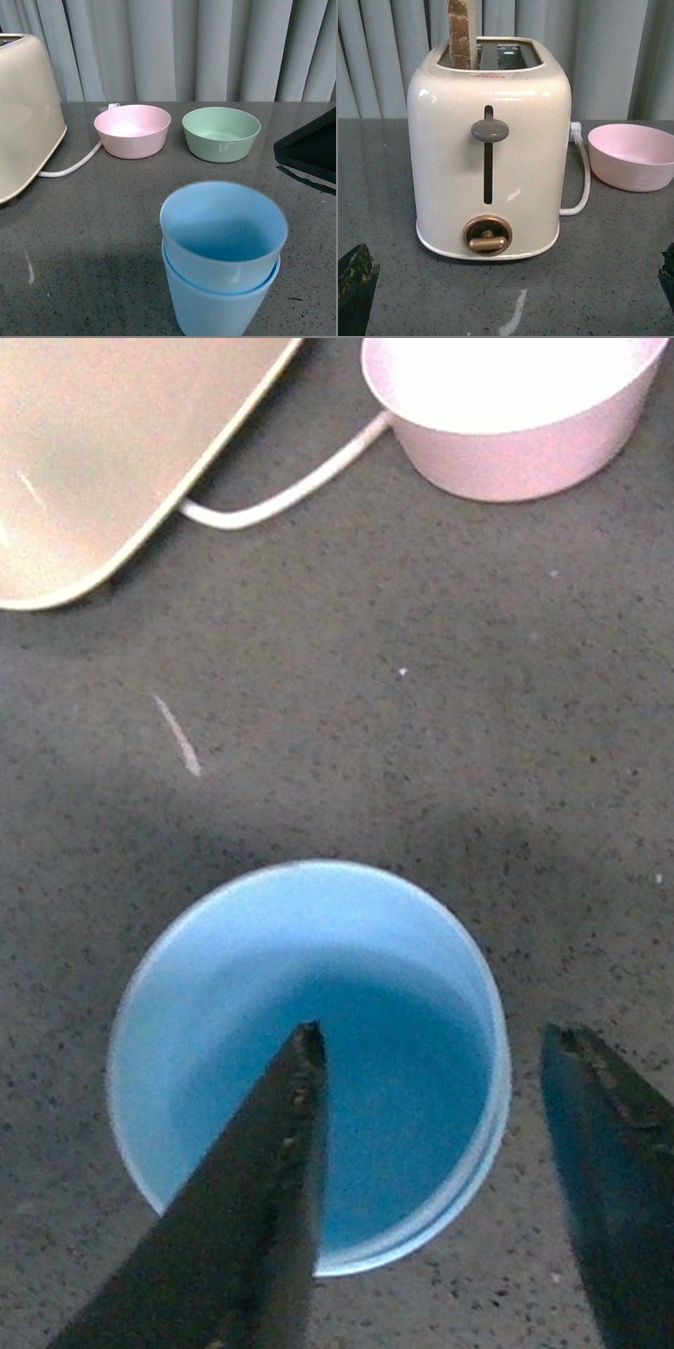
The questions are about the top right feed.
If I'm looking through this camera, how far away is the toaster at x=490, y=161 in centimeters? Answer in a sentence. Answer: From the viewpoint of this photo, the toaster at x=490, y=161 is 24.9 centimeters away.
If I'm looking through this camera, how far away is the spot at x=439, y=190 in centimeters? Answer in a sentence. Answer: From the viewpoint of this photo, the spot at x=439, y=190 is 26.5 centimeters away.
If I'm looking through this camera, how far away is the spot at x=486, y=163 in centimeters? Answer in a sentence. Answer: From the viewpoint of this photo, the spot at x=486, y=163 is 25.0 centimeters away.
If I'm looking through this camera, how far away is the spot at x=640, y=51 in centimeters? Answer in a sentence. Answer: From the viewpoint of this photo, the spot at x=640, y=51 is 60.7 centimeters away.
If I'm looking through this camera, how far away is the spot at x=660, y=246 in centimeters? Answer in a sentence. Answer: From the viewpoint of this photo, the spot at x=660, y=246 is 34.1 centimeters away.
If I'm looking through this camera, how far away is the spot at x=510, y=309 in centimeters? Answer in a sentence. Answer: From the viewpoint of this photo, the spot at x=510, y=309 is 26.8 centimeters away.
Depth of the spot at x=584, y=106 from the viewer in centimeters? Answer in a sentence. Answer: The depth of the spot at x=584, y=106 is 63.6 centimeters.
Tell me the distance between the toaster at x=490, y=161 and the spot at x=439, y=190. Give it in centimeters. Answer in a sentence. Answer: The real-world distance between the toaster at x=490, y=161 and the spot at x=439, y=190 is approximately 4.8 centimeters.
